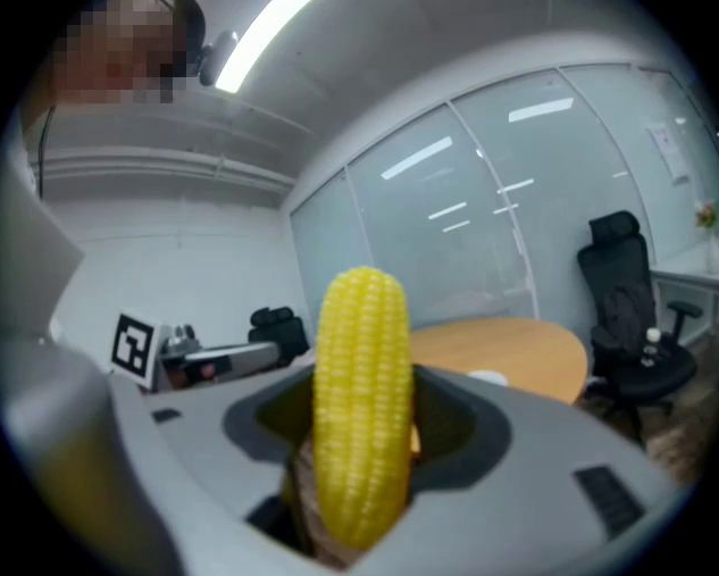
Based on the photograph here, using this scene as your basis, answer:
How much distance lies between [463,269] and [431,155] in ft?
2.88

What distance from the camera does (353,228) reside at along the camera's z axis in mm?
1532

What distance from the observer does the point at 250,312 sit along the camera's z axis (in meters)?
1.71

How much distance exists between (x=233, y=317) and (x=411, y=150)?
2290 millimetres

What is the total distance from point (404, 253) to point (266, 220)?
1.93 m

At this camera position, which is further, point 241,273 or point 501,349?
point 241,273

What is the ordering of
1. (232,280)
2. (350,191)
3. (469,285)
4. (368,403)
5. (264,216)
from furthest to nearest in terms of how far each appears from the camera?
(264,216) → (232,280) → (350,191) → (469,285) → (368,403)

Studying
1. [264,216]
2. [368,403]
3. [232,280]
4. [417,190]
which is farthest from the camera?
[264,216]

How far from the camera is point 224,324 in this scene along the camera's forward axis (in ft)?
4.89

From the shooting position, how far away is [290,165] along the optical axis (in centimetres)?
203.7

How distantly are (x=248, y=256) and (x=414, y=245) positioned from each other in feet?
6.04

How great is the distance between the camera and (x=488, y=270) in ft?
3.04

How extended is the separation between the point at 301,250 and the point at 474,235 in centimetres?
184.1

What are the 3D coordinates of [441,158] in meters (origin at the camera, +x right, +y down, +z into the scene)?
(0.585, -0.927, 0.974)

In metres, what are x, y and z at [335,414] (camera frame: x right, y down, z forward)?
(-0.013, 0.071, 0.083)

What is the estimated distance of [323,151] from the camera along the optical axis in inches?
64.47

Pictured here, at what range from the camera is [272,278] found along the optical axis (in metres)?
1.98

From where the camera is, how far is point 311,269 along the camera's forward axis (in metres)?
1.99

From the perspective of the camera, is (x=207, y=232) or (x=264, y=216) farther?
(x=264, y=216)

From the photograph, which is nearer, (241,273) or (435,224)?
(435,224)

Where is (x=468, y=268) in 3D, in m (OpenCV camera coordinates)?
(0.715, -0.124, 1.005)

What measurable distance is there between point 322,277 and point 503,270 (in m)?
1.67

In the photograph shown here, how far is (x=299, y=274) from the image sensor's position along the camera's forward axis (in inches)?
84.13
